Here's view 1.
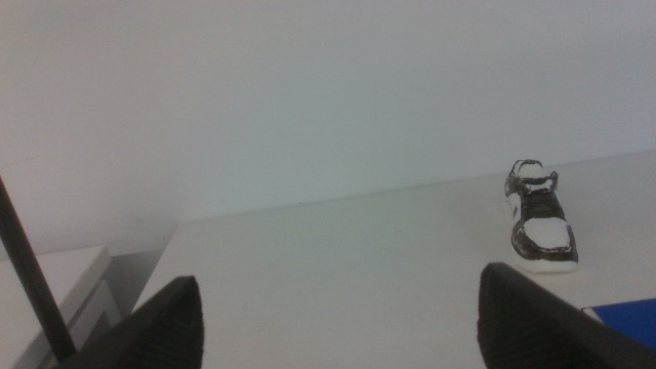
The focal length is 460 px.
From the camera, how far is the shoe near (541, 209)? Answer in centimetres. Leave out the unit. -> 44.8
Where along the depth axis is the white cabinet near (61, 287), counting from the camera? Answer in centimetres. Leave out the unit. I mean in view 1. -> 54.8
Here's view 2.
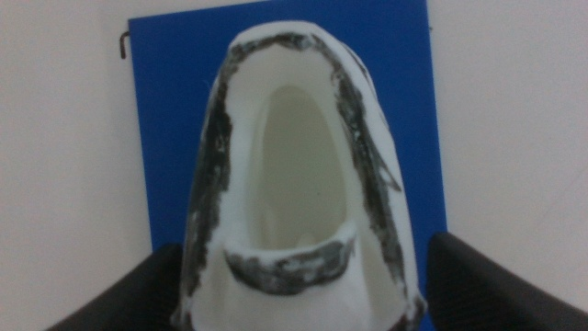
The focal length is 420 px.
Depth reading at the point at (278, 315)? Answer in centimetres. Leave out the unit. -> 8.7
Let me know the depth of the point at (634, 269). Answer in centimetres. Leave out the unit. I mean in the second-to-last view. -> 43.5
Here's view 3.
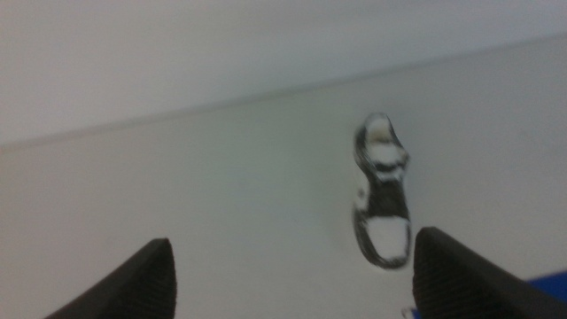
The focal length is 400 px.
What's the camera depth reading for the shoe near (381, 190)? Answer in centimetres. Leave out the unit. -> 37.6
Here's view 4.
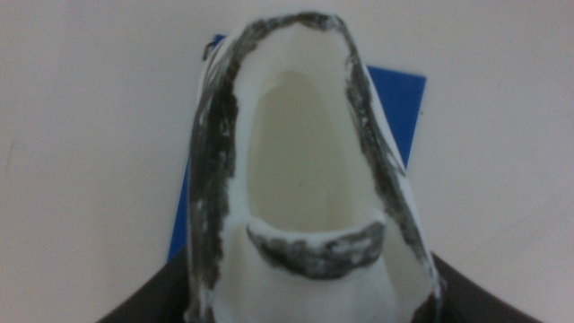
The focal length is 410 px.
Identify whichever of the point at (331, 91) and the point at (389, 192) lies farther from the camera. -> point at (389, 192)
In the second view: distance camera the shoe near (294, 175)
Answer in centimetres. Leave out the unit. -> 11.7
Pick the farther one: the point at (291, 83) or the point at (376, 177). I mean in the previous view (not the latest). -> point at (291, 83)
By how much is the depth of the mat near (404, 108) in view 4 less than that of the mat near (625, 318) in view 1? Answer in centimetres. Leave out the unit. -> 17.0
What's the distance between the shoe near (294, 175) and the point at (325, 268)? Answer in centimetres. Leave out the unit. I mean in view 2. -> 3.6
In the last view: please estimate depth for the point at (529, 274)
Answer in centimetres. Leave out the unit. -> 19.5
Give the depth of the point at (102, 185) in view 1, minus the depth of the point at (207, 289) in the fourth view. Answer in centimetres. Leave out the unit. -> 54.5
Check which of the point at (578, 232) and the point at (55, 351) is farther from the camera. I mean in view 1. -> point at (578, 232)
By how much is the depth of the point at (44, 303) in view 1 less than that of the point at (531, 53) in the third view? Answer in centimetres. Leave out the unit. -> 17.2
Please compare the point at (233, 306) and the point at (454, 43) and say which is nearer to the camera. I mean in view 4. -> point at (233, 306)
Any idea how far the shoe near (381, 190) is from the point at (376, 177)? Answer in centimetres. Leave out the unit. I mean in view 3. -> 1.3
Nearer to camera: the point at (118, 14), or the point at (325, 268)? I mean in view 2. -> point at (325, 268)
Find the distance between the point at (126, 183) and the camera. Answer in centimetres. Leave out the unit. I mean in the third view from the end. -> 16.7
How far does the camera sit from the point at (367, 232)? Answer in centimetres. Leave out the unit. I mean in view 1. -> 57.0
